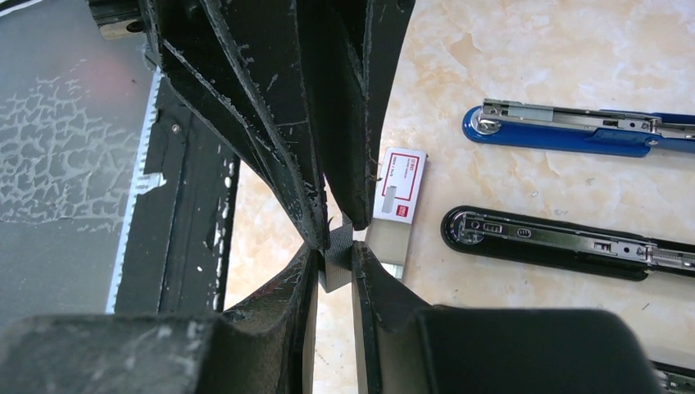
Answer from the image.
| camera depth of pixel (368, 279) | 0.100 metres |
| lens-to-pixel (591, 158) distance | 0.309 metres |
| front-most of pixel (435, 179), pixel (309, 114) | pixel (309, 114) |
| pixel (104, 310) depth | 0.368 metres |
| depth excess of pixel (172, 141) over pixel (228, 298) | 0.061 metres |
| distance pixel (309, 114) to pixel (435, 179) | 0.263 metres |
| pixel (591, 158) to pixel (228, 298) dist | 0.360 metres |
